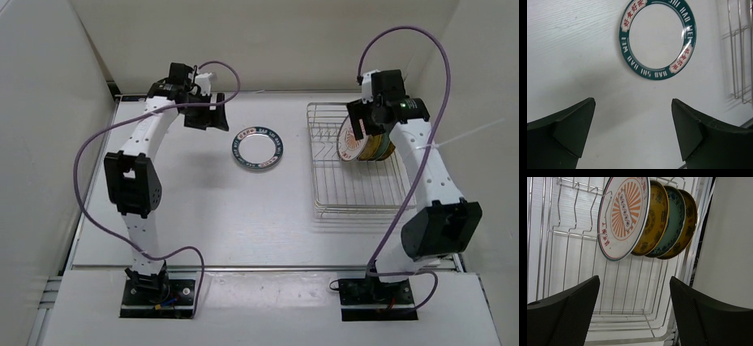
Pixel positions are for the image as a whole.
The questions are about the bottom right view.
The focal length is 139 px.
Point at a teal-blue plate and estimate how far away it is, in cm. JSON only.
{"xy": [674, 219], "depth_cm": 26.8}
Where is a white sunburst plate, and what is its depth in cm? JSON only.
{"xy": [624, 216], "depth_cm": 25.1}
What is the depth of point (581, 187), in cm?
30.9
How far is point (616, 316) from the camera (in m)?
0.400
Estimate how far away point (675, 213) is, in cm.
26.7
